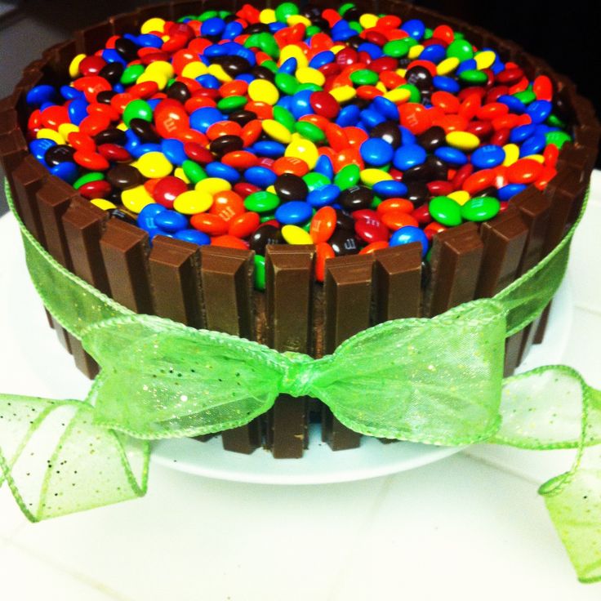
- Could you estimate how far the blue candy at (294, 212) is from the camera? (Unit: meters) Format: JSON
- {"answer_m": 0.428}
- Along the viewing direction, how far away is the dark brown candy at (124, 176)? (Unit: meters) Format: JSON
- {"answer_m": 0.447}
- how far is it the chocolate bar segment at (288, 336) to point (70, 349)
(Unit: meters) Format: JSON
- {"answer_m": 0.117}
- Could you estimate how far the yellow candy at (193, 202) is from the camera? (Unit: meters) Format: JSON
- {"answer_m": 0.431}
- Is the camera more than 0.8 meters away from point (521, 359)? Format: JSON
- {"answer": false}
